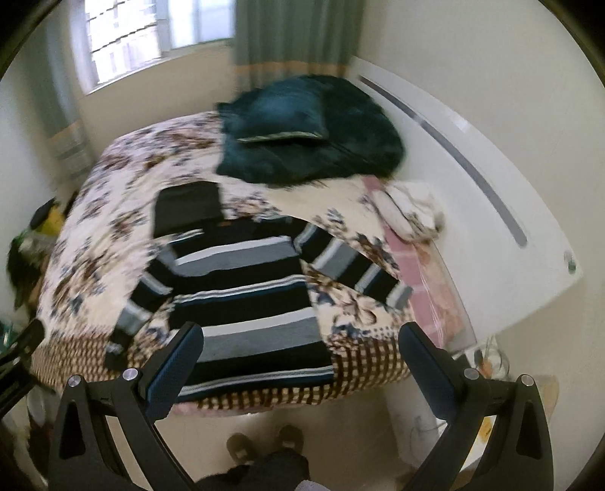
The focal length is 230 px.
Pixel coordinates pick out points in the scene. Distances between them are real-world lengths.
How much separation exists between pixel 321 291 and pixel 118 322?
58.0 cm

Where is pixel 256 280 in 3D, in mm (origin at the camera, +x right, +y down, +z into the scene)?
(-119, 73, 603)

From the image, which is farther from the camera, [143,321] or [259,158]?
[259,158]

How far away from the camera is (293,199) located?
0.798 meters

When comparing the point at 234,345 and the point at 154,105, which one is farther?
the point at 154,105

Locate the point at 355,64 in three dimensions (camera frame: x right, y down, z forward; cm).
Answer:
(37.5, -131.5, 119.1)

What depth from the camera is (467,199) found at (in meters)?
0.624

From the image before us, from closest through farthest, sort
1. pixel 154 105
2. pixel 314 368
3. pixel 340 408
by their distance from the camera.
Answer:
pixel 314 368 < pixel 340 408 < pixel 154 105

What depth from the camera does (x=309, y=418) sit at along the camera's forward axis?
2.426ft

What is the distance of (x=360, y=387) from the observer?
47.7 centimetres

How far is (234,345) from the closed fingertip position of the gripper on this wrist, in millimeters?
438

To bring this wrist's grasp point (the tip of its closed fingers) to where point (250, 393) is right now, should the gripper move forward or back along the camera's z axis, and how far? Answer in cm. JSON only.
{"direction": "forward", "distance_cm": 31.0}

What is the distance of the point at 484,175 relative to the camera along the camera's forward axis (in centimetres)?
54.3

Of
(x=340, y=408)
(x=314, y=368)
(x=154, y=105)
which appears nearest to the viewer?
(x=314, y=368)

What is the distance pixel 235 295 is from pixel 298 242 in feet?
0.794

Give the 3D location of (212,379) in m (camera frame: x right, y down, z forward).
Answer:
(-0.200, 0.286, 0.438)

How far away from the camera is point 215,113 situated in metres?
1.170

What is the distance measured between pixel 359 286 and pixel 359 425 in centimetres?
62.1

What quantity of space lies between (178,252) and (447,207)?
92.2cm

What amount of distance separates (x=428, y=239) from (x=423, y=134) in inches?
18.12

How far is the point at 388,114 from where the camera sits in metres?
0.984

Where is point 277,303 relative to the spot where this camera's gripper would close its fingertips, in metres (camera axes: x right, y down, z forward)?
(-0.060, 0.092, 0.441)

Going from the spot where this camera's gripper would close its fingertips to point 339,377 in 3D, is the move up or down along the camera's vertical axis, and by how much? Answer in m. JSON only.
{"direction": "down", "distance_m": 0.250}

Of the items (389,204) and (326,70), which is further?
(326,70)

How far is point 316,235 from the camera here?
68.8 cm

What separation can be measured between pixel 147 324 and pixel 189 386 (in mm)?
205

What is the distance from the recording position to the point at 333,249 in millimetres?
667
